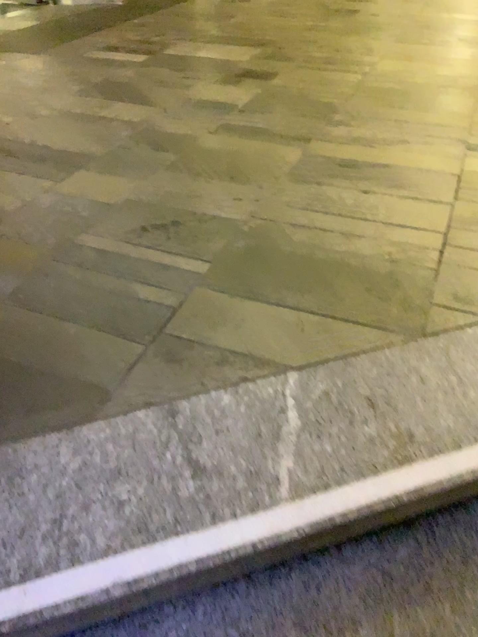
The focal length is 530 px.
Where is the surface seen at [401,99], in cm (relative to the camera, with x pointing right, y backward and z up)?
(84, -274, 109)

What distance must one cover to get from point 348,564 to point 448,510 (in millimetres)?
247

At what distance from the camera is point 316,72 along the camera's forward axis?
10.3 ft

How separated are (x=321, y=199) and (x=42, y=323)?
1.02 meters

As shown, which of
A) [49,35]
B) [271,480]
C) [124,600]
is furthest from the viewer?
[49,35]

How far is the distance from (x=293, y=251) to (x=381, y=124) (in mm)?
1199

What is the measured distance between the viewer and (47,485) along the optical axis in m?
0.99

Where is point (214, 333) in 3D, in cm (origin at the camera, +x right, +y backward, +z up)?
(-6, -131, -5)

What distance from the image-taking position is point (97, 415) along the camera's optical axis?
3.65 ft

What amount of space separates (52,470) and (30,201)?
1.18 metres

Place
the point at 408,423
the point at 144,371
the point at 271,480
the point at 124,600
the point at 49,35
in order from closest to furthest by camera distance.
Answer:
1. the point at 124,600
2. the point at 271,480
3. the point at 408,423
4. the point at 144,371
5. the point at 49,35

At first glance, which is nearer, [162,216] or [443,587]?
[443,587]

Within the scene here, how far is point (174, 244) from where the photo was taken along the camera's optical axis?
1627 mm

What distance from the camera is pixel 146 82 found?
3.02 metres

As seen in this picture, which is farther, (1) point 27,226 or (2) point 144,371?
(1) point 27,226

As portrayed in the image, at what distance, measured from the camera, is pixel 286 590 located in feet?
3.20

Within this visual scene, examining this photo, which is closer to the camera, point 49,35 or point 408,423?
point 408,423

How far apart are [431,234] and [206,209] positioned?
729 mm

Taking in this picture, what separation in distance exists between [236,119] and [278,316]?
4.88 feet

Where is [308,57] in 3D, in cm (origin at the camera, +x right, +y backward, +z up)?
(45, -342, 164)

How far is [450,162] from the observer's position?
2113 mm

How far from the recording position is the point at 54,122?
8.29ft

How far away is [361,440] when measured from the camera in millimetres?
1048
